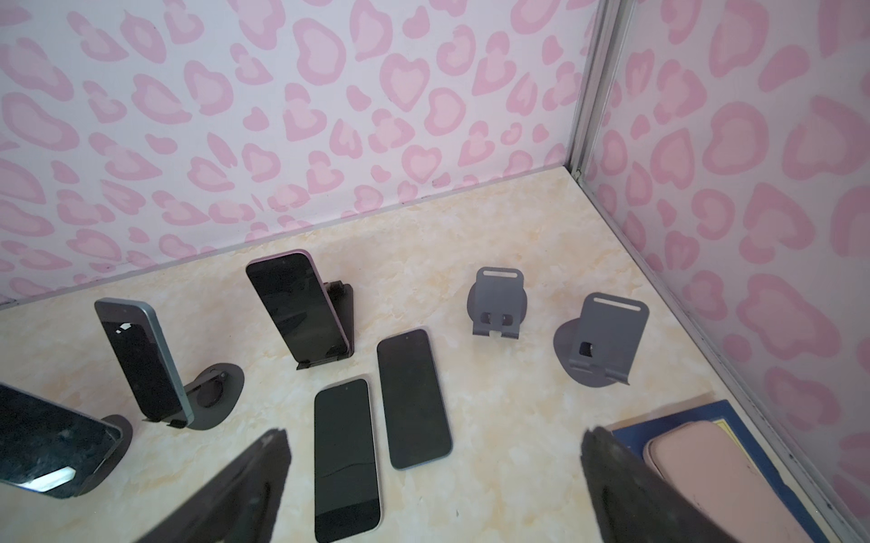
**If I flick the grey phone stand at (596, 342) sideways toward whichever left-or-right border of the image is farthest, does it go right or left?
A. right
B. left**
B

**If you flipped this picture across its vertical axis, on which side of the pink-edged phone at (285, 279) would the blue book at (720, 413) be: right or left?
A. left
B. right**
A

